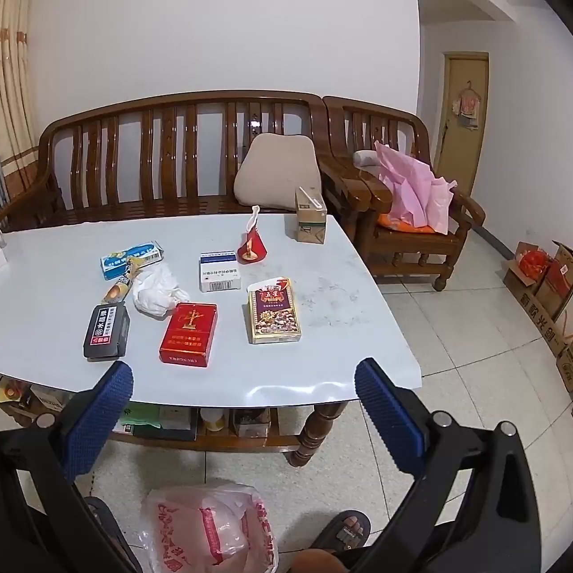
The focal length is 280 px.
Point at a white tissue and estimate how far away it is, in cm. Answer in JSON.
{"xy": [157, 292], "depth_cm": 36.1}
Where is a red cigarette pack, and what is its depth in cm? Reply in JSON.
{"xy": [191, 324], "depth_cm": 33.3}
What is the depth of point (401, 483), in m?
0.55
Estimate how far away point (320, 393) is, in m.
0.28
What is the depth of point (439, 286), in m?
1.22
